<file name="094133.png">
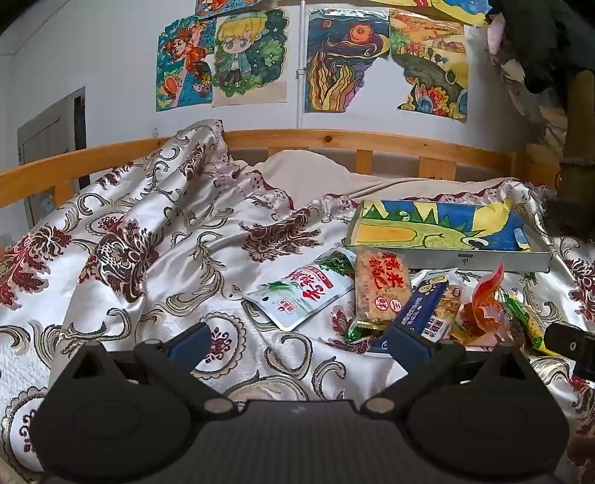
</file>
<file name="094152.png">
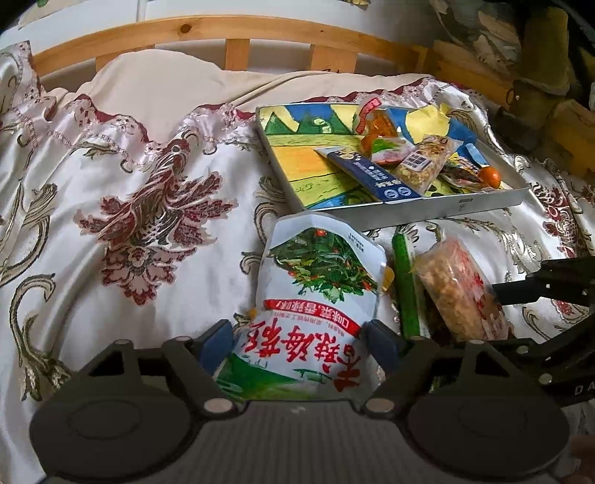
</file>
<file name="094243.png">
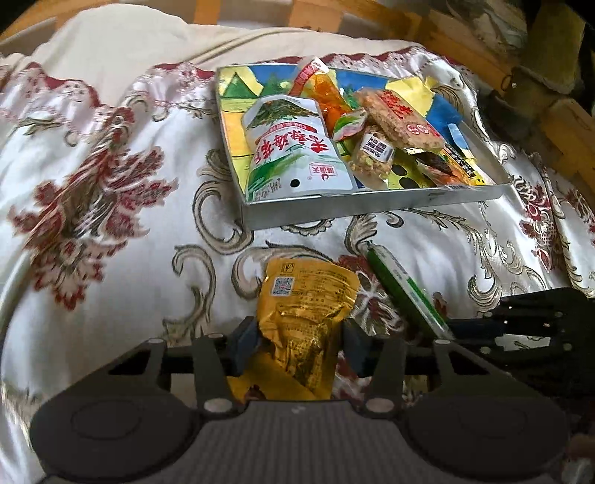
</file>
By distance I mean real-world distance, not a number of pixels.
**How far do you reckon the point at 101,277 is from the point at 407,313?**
approximately 21.2 centimeters

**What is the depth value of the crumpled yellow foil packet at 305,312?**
approximately 14.0 centimeters

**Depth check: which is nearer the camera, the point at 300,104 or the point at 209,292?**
the point at 209,292

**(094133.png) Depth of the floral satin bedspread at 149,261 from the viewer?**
approximately 34.6 centimeters

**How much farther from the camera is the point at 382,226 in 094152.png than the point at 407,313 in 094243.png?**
6.1 centimeters

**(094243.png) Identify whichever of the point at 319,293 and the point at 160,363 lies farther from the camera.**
the point at 319,293

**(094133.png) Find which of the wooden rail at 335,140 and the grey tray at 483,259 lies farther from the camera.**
the wooden rail

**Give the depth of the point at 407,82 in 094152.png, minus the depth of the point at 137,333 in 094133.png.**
27.4 centimeters

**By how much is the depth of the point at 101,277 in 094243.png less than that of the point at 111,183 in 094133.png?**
27.1 centimeters

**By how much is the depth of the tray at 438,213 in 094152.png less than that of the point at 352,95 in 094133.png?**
46.3 centimeters

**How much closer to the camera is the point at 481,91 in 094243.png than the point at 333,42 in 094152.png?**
10.8 centimeters

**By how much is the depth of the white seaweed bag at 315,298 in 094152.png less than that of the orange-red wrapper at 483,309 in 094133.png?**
7.4 centimeters

